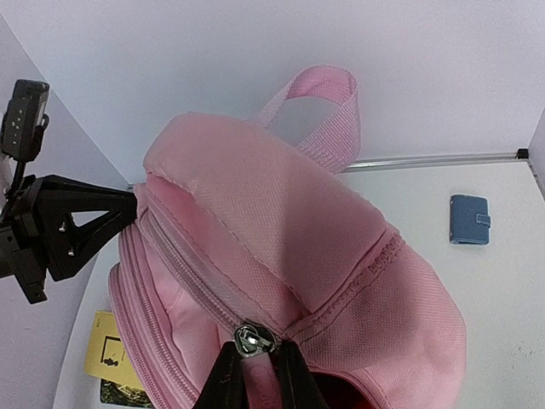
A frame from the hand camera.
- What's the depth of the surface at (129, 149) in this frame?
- 0.748 m
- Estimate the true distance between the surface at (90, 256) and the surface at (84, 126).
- 0.665 m
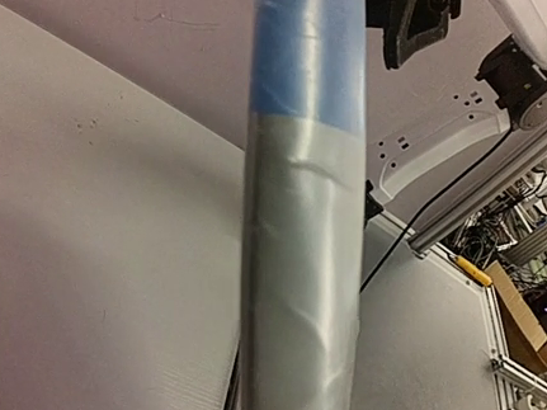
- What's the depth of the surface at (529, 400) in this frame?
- 0.687 m
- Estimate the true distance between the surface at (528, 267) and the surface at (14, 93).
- 3.574 m
